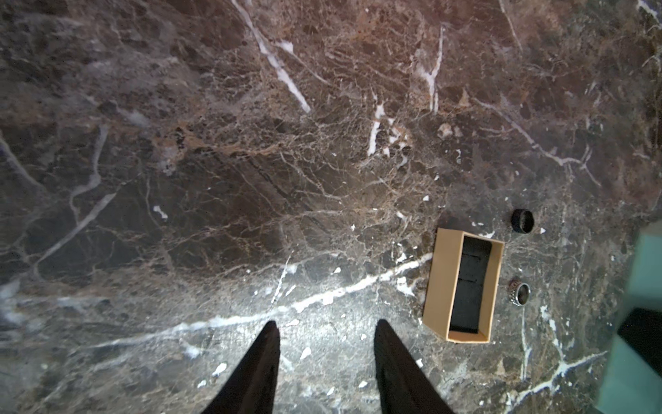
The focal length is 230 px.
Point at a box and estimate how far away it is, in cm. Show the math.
Location: (458, 311)
Edge pixels: (429, 282), (495, 292)
Apparent size = √((495 - 429)² + (292 - 282)²) = 67 px
True size ≈ 5.4 cm
Distance = focal length · true size / apparent size = 230 · 5.4 / 67 = 18.5 cm
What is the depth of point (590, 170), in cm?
28.0
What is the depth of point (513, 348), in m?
0.23
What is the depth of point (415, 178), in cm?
19.3
